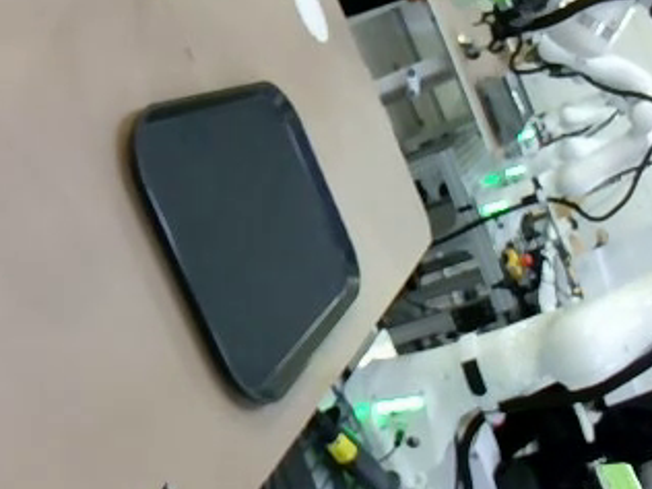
Input: Is the surface at (102,116) further away from the camera than the surface at (640,44)?
Output: no
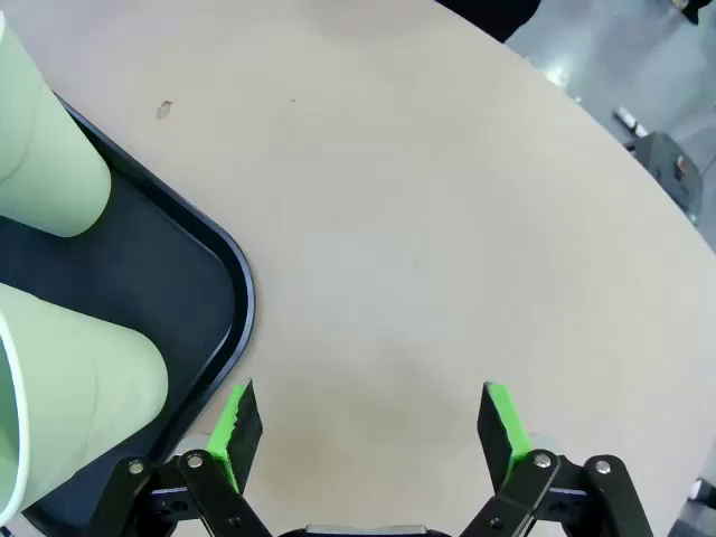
Input: Is the surface at (623,116) further away from the camera than the surface at (31,150)?
Output: yes
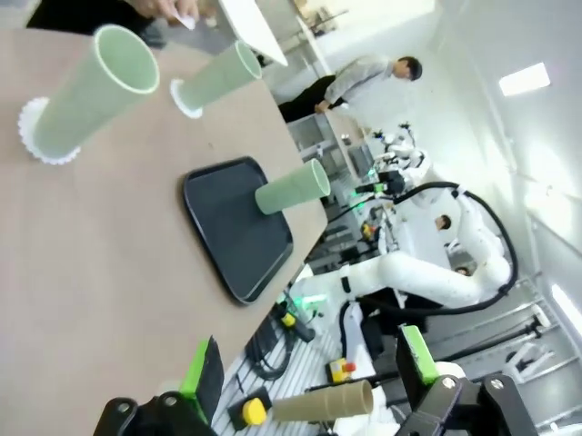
Input: Is the surface at (275,73) further away from the camera than the surface at (449,183)?
Output: yes
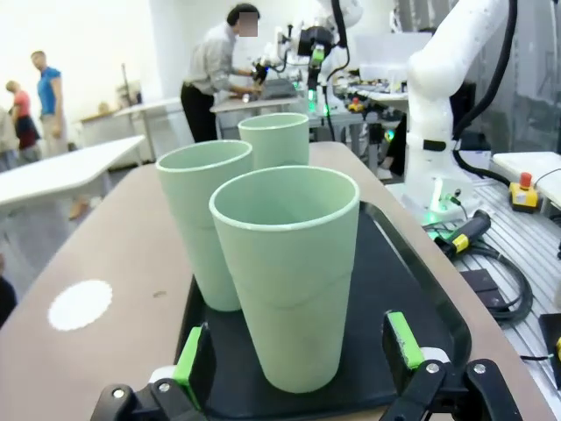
Input: Is the surface at (481,329) further away from the camera than the surface at (458,239)?
Output: no
